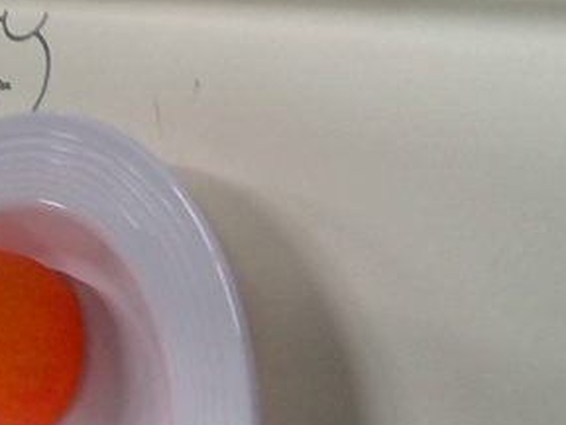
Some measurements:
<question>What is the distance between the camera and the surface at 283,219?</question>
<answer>23.5 centimeters.</answer>
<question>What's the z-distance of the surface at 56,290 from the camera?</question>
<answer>24.8 centimeters.</answer>
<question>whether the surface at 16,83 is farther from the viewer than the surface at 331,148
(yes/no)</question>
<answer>Yes.</answer>
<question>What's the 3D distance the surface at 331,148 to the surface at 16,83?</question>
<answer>15.7 centimeters.</answer>
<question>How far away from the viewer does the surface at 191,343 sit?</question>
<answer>19.3 centimeters.</answer>
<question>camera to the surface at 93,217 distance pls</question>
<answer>22.7 centimeters.</answer>
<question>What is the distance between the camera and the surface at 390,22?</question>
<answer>23.4 centimeters.</answer>
